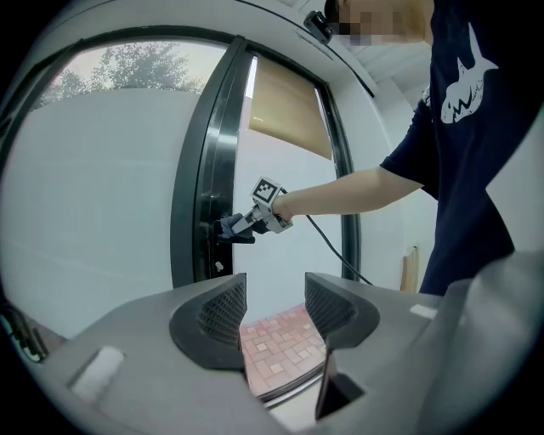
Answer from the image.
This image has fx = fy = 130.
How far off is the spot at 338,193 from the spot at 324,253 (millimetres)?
They're about 451 millimetres apart.
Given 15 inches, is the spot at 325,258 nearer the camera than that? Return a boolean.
false
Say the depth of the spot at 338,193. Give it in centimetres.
Around 26.7 centimetres.
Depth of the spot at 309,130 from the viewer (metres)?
The spot at 309,130 sits about 0.668 metres away.
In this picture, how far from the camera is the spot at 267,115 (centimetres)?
53.8 centimetres.
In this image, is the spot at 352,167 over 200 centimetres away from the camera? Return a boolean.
false
